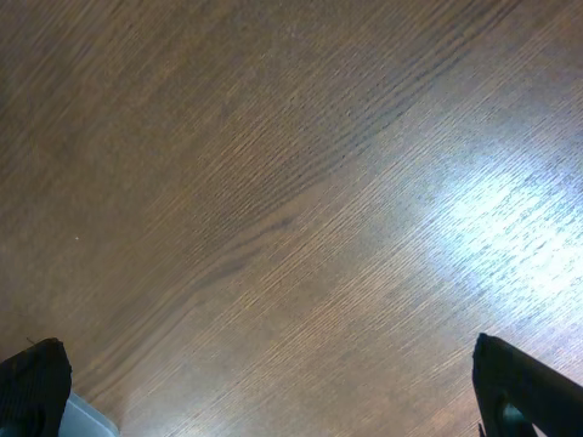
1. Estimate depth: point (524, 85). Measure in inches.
11.4in
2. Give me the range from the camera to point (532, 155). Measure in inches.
11.9in
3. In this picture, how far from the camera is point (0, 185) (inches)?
10.7in
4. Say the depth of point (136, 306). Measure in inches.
12.1in
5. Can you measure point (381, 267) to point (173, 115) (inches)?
7.7in
